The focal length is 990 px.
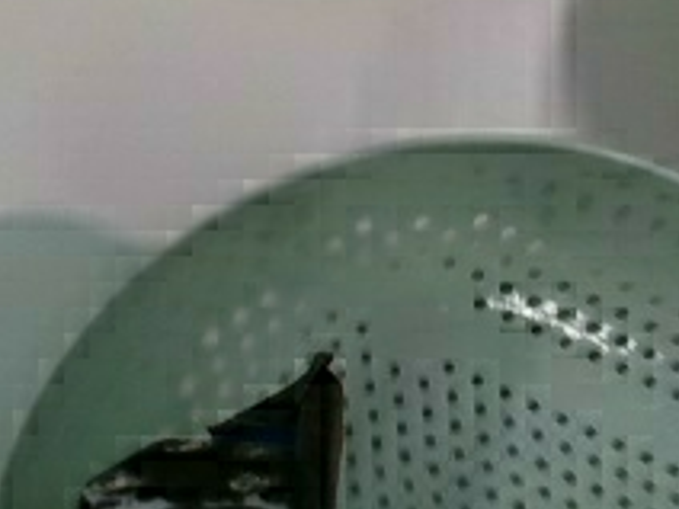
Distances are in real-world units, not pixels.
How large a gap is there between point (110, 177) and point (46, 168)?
0.057ft

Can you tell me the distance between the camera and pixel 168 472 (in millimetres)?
117

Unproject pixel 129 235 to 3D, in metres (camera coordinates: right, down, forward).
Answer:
(-0.056, -0.005, 0.265)

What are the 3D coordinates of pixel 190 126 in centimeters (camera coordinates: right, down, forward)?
(-4.0, -3.4, 26.3)

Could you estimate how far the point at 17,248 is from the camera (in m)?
0.267

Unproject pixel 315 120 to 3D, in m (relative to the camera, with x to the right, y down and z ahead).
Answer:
(-0.006, -0.036, 0.264)

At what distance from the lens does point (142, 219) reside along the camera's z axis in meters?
0.265

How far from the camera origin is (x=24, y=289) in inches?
10.54

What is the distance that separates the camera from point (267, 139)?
0.864ft

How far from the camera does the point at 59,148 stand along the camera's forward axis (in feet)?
0.871

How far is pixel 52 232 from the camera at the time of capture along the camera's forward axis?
0.874 feet

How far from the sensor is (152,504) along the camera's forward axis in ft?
0.358

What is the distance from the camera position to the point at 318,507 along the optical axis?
12.4cm
